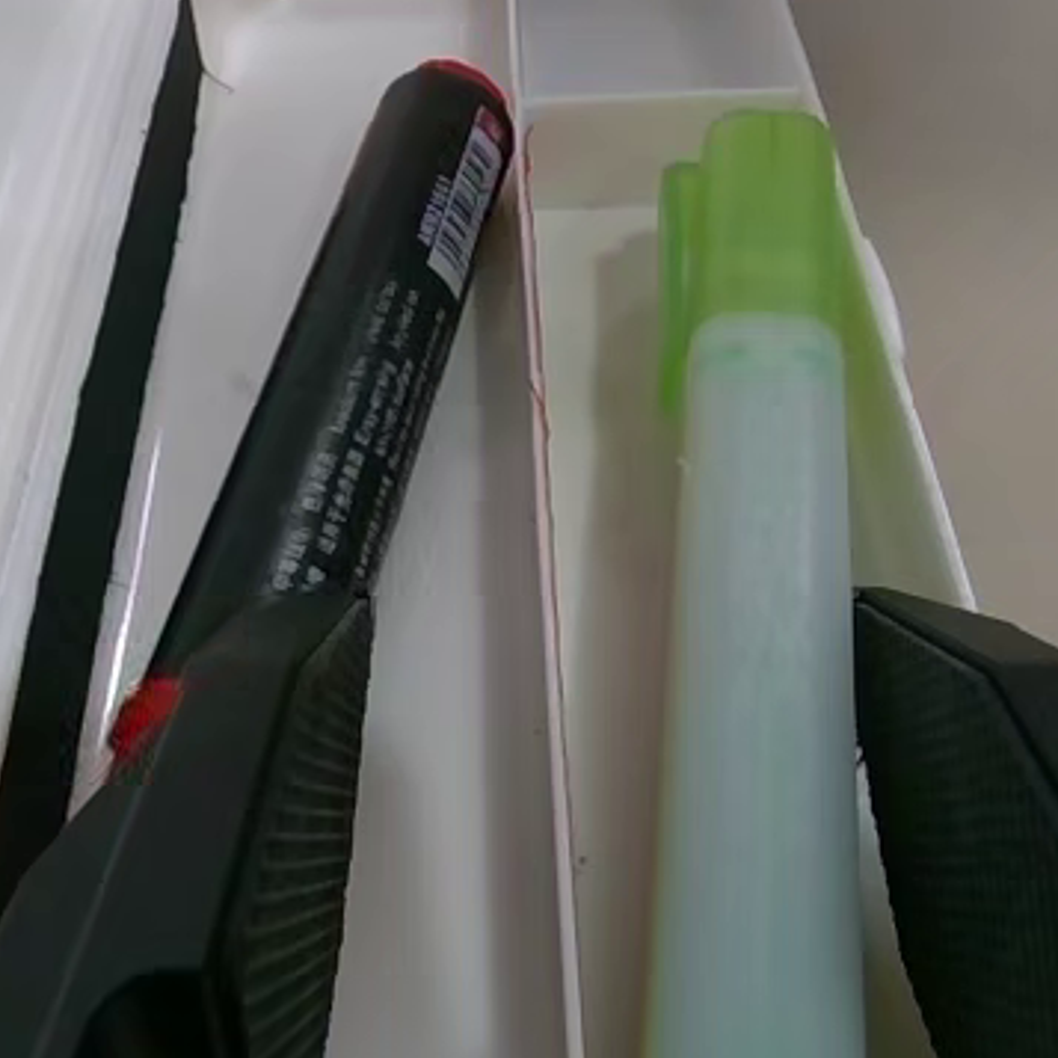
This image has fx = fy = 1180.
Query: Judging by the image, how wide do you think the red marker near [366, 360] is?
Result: 0.017 meters.
